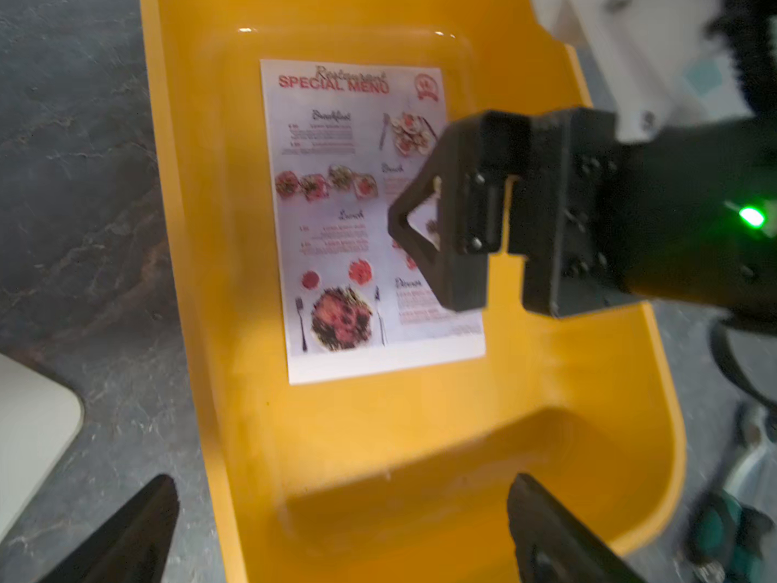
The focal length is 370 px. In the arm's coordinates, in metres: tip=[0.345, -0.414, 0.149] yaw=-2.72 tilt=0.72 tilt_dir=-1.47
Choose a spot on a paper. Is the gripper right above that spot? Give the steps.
Paper: pixel (353, 122)
Going straight down, the gripper lands at: (280, 424)
Gap right in the picture ≈ 0.046 m
Gap up in the picture ≈ 0.192 m
Picture right, in the arm's axes = (cos(yaw), sin(yaw)) = (cos(-2.72), sin(-2.72)) = (-0.912, -0.409)
Picture up, in the arm's axes = (-sin(yaw), cos(yaw)) = (0.409, -0.912)
Move = gap right * picture right + gap up * picture up = 0.046 * (-0.912, -0.409) + 0.192 * (0.409, -0.912) = (0.037, -0.194) m
Target = tip + move = (0.345, -0.414) + (0.037, -0.194) = (0.382, -0.608) m
Distance to move = sqrt(0.037^2 + (-0.194)^2) = 0.197 m
Lined up (within 0.02 m)? 0.197 >= 0.02, so no
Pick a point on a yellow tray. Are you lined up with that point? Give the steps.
Yellow tray: pixel (360, 474)
Going straight down, the gripper lands at: (280, 424)
Gap right in the picture ≈ 0.050 m
Gap up in the picture ≈ -0.029 m
Picture right, in the arm's axes = (cos(yaw), sin(yaw)) = (cos(-2.72), sin(-2.72)) = (-0.912, -0.409)
Picture up, in the arm's axes = (-sin(yaw), cos(yaw)) = (0.409, -0.912)
Move = gap right * picture right + gap up * picture up = 0.050 * (-0.912, -0.409) + (-0.029) * (0.409, -0.912) = (-0.057, 0.006) m
Target = tip + move = (0.345, -0.414) + (-0.057, 0.006) = (0.288, -0.408) m
Distance to move = sqrt((-0.057)^2 + 0.006^2) = 0.057 m
Lined up (within 0.02 m)? 0.057 >= 0.02, so no
